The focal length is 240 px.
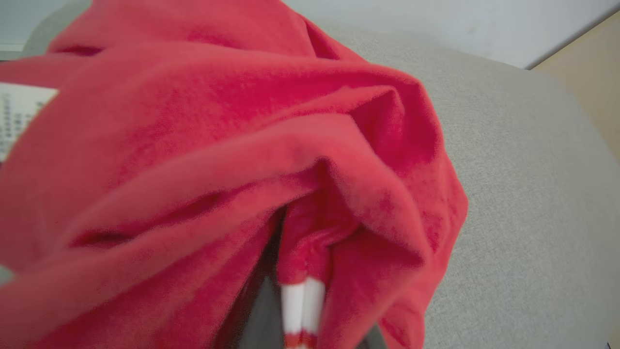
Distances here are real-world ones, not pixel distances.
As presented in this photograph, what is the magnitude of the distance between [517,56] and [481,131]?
632 millimetres

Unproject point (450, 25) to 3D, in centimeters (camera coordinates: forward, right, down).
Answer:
(50.3, 31.0, -37.2)

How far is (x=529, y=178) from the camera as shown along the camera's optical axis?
8.49 inches

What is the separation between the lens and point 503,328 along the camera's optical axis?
0.153 metres

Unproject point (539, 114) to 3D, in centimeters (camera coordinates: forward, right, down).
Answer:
(27.5, 28.0, -9.8)

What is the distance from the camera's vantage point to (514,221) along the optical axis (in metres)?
0.189

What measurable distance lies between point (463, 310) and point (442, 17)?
58.7 centimetres

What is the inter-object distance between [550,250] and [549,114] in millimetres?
203

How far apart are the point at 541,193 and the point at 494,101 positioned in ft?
0.354

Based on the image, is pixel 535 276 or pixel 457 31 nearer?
pixel 535 276

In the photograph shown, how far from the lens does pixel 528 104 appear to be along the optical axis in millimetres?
276

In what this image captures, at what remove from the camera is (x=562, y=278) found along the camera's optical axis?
18.5cm

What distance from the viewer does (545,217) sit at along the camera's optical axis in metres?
0.203

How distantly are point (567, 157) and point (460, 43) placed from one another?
43.5cm

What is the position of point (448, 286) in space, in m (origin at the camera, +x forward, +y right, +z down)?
(0.150, 0.089, 0.060)

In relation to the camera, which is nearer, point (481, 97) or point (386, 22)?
point (481, 97)

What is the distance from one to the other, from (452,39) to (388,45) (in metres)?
0.430

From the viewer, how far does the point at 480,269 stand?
162 mm

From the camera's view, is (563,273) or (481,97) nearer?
(563,273)

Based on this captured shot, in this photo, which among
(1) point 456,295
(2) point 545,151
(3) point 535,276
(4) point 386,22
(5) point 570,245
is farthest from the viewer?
(4) point 386,22

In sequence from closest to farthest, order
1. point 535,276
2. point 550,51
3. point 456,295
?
point 456,295 → point 535,276 → point 550,51

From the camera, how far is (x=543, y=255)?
0.186 metres

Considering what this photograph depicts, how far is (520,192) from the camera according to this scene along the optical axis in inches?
8.04
